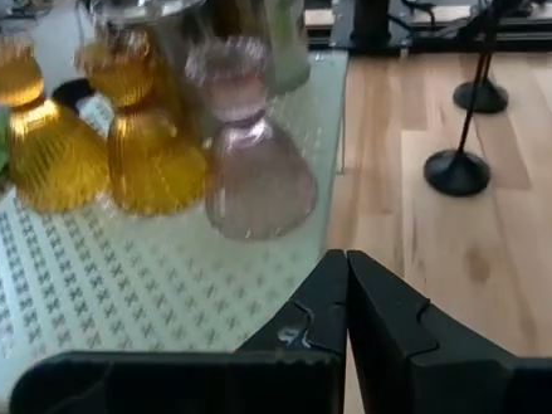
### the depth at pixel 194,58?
20.1 cm

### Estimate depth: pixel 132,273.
22.7 cm

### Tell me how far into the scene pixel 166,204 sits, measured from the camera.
25.4 cm

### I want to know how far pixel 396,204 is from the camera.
41.7 cm

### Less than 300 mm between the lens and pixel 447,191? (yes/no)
No

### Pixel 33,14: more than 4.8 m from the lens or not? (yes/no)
No

